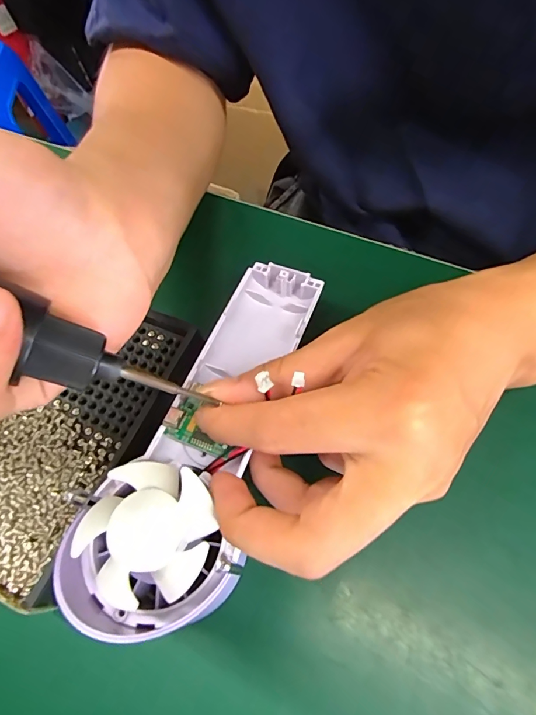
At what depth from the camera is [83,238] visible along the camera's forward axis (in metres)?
0.136

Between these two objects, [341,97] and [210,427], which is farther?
[341,97]

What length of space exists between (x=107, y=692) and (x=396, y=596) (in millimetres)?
500

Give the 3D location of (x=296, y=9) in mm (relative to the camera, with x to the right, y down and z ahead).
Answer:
(16, -196, 227)

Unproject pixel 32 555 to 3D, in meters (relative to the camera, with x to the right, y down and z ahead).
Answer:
(-0.098, 0.082, 0.168)

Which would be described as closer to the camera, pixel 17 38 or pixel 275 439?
pixel 275 439

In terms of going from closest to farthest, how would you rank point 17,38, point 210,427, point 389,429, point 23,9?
1. point 389,429
2. point 210,427
3. point 23,9
4. point 17,38

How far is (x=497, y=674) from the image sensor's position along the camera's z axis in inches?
6.10

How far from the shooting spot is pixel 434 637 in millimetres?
161

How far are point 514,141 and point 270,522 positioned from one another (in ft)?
0.876

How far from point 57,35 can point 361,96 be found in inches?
51.52

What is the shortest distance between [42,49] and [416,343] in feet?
5.352

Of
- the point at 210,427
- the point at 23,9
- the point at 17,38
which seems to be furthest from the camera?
the point at 17,38

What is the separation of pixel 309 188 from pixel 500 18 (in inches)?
8.49

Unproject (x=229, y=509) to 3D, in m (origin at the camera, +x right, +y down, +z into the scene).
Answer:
(-0.014, 0.053, 0.141)

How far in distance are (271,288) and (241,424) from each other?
10.5 cm

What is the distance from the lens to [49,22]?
3.625 feet

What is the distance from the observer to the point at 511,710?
0.150 metres

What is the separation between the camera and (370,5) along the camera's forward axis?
0.717 ft

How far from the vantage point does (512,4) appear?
0.175m

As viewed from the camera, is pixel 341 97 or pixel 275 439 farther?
pixel 341 97

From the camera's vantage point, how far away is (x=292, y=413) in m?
0.137

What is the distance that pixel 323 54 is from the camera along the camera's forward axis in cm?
24.4
